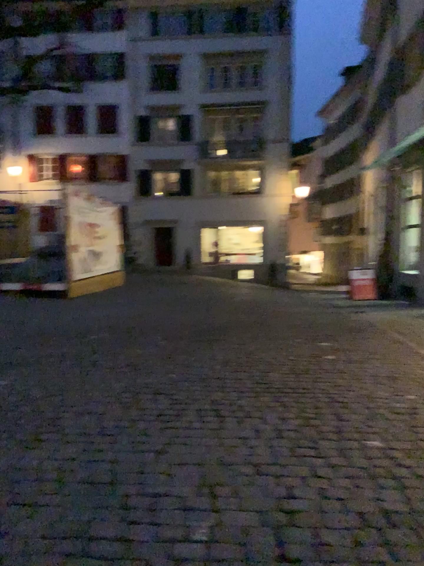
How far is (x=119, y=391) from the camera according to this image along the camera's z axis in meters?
4.12

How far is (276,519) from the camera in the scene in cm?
224

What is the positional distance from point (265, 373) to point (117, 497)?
2.60 m

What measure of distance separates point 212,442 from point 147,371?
1795 millimetres

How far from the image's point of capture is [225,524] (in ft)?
7.23

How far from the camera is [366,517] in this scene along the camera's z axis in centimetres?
227

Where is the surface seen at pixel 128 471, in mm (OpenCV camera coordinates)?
(-476, 1113, 2688)

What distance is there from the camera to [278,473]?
8.83ft

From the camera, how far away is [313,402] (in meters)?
3.91

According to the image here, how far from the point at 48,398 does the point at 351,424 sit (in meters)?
2.41

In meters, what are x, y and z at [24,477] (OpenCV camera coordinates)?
(-1.03, 1.11, 2.58)

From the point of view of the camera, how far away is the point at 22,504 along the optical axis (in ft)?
7.65

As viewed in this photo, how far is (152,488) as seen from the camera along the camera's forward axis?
2.51 m

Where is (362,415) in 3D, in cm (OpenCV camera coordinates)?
(117, 107, 362)

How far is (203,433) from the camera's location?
325 centimetres
